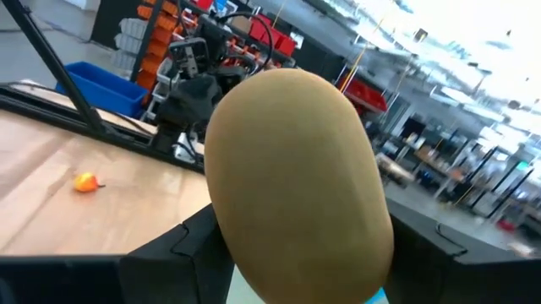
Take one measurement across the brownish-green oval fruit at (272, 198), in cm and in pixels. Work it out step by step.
True size ≈ 4.4 cm
Opposite edges: (216, 214), (377, 169)
Apparent size = √((377 - 216)² + (214 - 169)²) = 167 px
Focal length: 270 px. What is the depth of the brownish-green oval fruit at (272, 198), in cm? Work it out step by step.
Depth = focal length × true size / apparent size = 270 × 4.4 / 167 = 7.1 cm
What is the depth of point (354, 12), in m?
4.730
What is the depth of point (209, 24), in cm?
48.1
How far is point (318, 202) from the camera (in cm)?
6.5
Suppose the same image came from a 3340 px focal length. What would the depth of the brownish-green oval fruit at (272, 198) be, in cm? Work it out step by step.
Depth = focal length × true size / apparent size = 3340 × 4.4 / 167 = 88.0 cm
